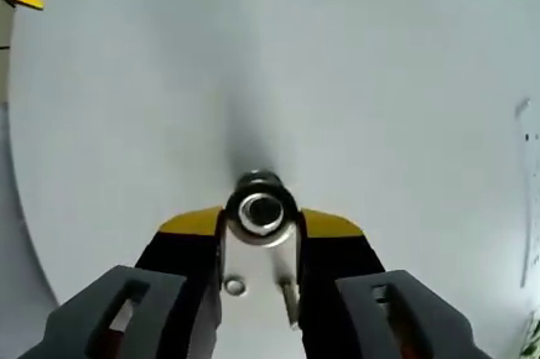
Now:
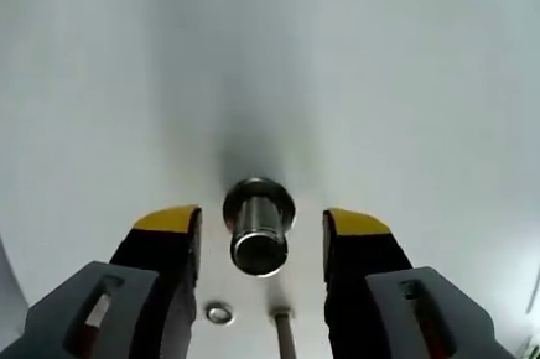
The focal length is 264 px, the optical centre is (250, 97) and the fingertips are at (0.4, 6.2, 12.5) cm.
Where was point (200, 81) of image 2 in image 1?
[203, 100]
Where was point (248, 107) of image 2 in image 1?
[243, 118]
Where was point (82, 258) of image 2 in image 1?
[108, 262]
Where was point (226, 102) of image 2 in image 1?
[225, 115]
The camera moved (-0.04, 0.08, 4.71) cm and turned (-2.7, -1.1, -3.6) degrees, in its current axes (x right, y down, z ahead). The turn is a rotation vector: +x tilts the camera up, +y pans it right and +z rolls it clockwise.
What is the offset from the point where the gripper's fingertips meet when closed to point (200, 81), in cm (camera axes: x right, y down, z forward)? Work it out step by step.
Same point in image 1: (203, 100)
Lens distortion: too large to triangulate
Depth by eye ~ 15.2 cm
Right of the camera = (x - centre x) * depth / focal length = (200 - 250) * 15.2 / 264 = -2.9 cm
Down from the camera = (y - centre y) * depth / focal length = (81 - 97) * 15.2 / 264 = -0.9 cm
Offset = (right, down, depth) - fingertips = (-2.9, -0.9, 15.2) - (0.4, 6.2, 12.5) = (-3.3, -7.1, 2.7) cm
If I closed now, would that point be between the fingertips? no
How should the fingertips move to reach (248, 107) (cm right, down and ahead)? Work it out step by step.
Same point in image 1: (243, 118)
Lens distortion: small
With the camera's turn undone = (243, 118) rotated by (2.7, 1.1, 3.6) degrees = (247, 105)
Shift in y = 105 - 107 = -2 px, too small to triangulate
Depth by eye ~ 14.9 cm
Right of the camera = (x - centre x) * depth / focal length = (248 - 250) * 14.9 / 264 = -0.1 cm
Down from the camera = (y - centre y) * depth / focal length = (107 - 97) * 14.9 / 264 = 0.6 cm
Offset = (right, down, depth) - fingertips = (-0.1, 0.6, 14.9) - (0.4, 6.2, 12.5) = (-0.5, -5.6, 2.4) cm
If I closed now, would that point be between the fingertips? no
